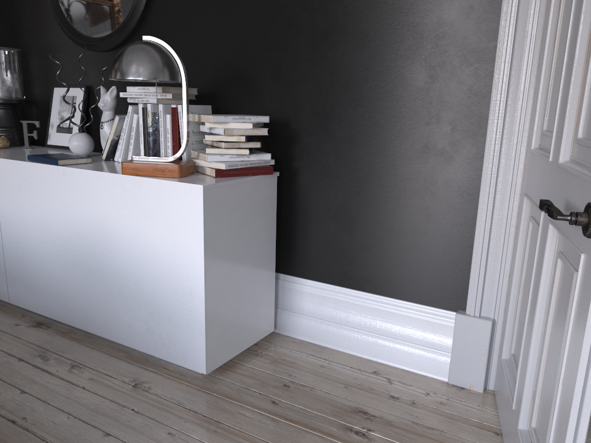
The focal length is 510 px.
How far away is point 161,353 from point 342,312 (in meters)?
0.89

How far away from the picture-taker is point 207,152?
232cm

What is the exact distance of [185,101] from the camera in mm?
2210

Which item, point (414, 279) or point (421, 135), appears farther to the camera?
point (414, 279)

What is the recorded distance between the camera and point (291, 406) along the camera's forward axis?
2.11 metres

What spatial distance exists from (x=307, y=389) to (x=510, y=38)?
1641 mm

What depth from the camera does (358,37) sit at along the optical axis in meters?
2.27

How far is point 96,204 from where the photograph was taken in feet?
7.86

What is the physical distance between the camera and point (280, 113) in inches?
100

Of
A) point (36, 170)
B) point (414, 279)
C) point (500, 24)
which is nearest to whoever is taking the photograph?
point (500, 24)

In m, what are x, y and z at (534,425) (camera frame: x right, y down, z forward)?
(0.72, 0.58, 1.53)

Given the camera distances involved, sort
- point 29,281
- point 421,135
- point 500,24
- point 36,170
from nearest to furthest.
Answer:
point 500,24
point 421,135
point 36,170
point 29,281

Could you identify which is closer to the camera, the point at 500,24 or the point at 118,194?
the point at 500,24

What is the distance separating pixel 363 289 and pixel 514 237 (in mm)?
743

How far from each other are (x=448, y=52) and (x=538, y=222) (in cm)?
80

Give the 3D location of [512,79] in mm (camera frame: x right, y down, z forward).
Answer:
(841, -590, 1981)

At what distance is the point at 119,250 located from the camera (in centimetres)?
238

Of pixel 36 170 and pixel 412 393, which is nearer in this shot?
pixel 412 393

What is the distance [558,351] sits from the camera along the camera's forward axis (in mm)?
1357

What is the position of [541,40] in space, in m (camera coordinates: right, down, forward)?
(0.92, -0.72, 1.92)

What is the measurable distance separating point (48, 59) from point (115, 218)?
5.52 ft

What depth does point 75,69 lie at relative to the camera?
326cm

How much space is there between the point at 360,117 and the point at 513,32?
0.71 meters
